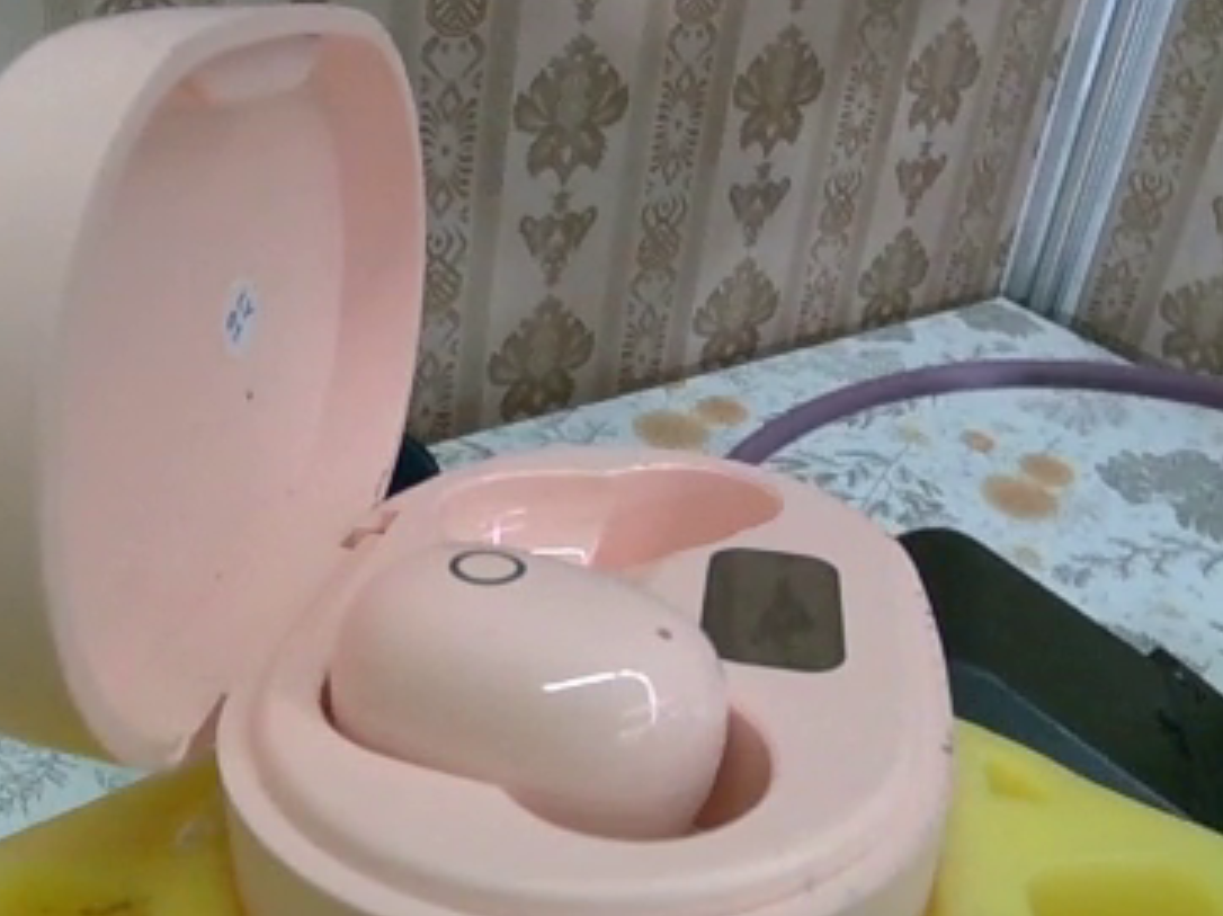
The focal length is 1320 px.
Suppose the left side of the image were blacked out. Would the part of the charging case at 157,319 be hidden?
yes
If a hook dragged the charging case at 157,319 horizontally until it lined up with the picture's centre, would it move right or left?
right
